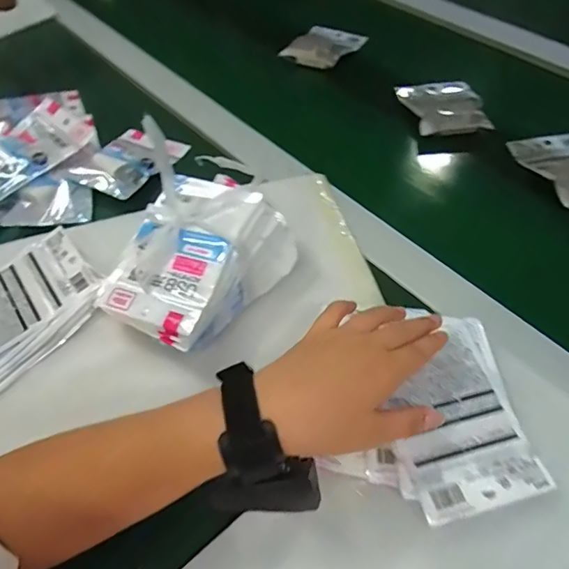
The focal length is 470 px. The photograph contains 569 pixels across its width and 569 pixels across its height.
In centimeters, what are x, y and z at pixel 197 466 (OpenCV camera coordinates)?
(-5.4, 11.4, 29.3)

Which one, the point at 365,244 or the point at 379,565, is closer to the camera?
the point at 379,565

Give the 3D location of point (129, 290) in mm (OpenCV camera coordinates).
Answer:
(-135, 5, 406)

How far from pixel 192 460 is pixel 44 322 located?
9.09 inches

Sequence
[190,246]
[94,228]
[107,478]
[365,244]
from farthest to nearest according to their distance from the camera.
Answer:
[365,244], [94,228], [190,246], [107,478]

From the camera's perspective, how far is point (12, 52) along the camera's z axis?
0.791 meters

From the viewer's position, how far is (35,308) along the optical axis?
1.443ft

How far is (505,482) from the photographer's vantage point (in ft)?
1.076

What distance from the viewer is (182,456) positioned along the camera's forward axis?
0.946 ft

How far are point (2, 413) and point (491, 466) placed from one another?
1.283ft

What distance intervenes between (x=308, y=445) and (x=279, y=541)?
0.093m

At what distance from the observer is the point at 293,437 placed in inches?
11.04

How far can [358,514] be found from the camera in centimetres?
33.0

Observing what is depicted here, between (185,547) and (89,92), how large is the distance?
0.801 meters

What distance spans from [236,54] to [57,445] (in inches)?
49.06

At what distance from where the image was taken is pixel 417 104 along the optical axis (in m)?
0.615

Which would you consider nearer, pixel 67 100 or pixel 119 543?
pixel 119 543

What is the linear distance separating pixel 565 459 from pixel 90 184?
536 millimetres

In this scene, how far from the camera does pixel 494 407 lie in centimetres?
36.4

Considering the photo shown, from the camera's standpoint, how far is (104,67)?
2.728ft

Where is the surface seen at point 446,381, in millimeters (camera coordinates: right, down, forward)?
(130, 78, 375)

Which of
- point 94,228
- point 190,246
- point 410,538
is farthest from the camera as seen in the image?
point 94,228

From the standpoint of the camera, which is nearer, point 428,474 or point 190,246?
point 428,474
